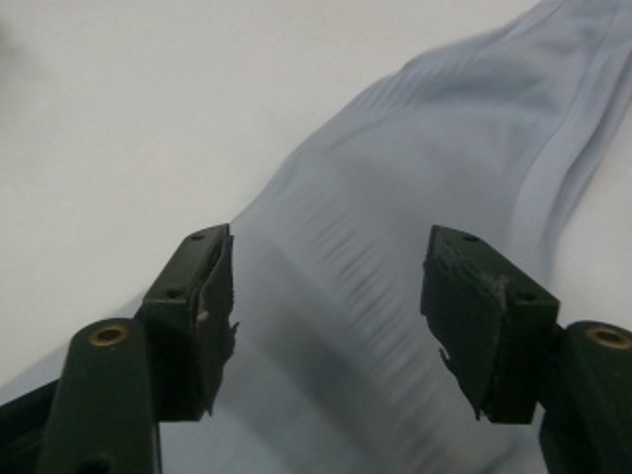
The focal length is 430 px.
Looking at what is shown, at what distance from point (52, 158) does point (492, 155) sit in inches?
9.47

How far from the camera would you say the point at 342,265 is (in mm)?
186

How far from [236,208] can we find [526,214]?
13.8 cm

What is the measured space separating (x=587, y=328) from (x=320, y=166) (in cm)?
16.3

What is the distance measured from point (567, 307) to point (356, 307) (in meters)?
0.090

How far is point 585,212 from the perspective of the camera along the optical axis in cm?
20.8

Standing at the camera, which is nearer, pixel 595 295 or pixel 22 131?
pixel 595 295

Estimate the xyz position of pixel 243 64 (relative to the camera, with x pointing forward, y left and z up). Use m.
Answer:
(0.269, 0.046, 0.110)

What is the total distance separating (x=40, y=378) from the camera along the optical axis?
0.185 m

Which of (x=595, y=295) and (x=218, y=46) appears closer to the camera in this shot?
(x=595, y=295)

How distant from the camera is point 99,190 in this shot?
0.757 feet

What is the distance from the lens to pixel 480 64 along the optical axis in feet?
0.695

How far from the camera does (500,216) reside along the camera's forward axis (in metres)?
0.200

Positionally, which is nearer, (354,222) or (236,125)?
(354,222)

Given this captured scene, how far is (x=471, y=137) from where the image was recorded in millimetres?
205

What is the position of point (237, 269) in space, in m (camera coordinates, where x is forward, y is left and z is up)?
(0.193, 0.036, -0.015)

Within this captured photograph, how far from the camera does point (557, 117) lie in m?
0.191

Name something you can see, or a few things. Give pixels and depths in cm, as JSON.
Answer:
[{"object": "garment", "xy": [421, 186], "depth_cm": 20.5}]
